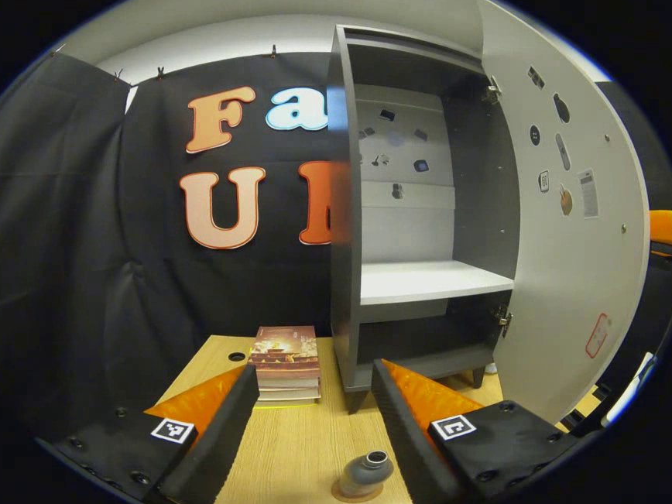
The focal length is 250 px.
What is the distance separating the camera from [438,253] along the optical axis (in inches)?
28.09

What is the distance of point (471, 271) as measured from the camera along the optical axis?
0.55m

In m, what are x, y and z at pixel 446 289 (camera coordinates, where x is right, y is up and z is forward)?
(0.200, -0.074, 0.411)

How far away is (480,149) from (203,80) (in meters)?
1.11

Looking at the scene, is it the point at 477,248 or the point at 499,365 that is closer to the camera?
the point at 499,365

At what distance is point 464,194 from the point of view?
633mm

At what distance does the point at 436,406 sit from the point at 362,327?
597mm

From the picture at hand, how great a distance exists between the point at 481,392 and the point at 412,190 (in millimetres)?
671

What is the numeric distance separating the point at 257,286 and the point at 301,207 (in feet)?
1.17

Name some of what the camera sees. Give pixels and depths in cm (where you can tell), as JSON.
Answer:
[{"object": "wooden table", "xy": [288, 446]}, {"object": "cabinet door", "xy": [571, 228]}, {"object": "small grey bottle", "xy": [364, 473]}, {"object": "grey cabinet", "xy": [348, 228], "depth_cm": 40.0}]

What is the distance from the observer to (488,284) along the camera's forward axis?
16.94 inches

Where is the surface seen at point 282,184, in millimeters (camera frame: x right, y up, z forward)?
(-181, 264, 806)

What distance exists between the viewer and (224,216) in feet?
2.62

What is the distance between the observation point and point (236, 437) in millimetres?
80

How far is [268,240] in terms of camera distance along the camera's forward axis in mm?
824

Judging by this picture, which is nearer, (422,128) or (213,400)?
(213,400)

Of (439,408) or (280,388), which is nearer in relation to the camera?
(439,408)

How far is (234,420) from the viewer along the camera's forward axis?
0.08 metres
